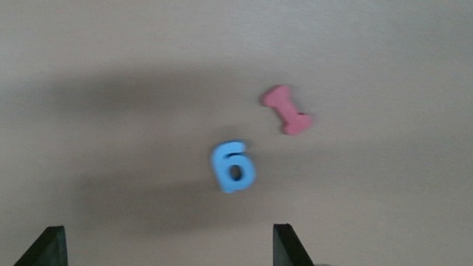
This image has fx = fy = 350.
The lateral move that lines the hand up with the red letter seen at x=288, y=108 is 7.1 cm to the right.
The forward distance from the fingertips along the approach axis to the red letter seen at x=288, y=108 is 6.4 cm.
